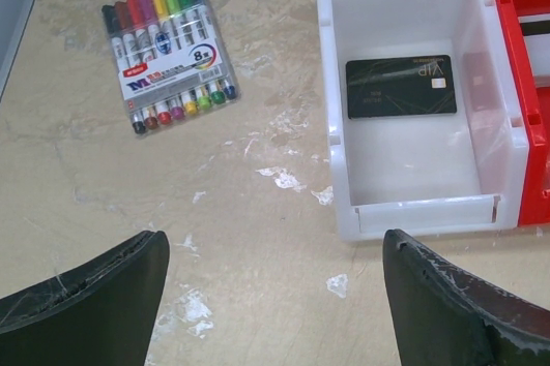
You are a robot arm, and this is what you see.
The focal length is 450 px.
On which side of the white bin at pixel (428, 169) does the gripper appear in the picture, right or left?
Answer: left
Is the gap between the gripper fingertips and the black card larger than 10 centimeters, measured in a straight line?
Answer: yes
For moving the white bin at pixel (428, 169) to the black card, state the direction in the image: up or down.
Answer: up
